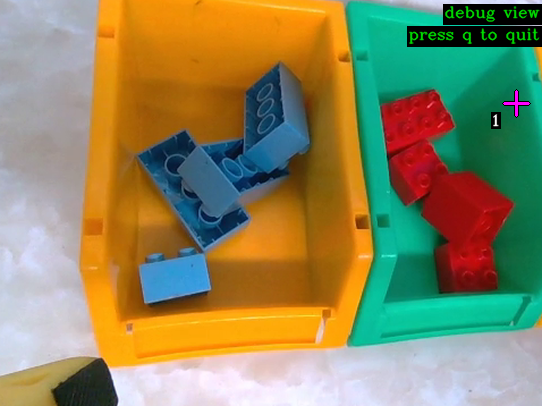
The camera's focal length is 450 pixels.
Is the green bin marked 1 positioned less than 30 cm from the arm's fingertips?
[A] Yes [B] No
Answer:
A
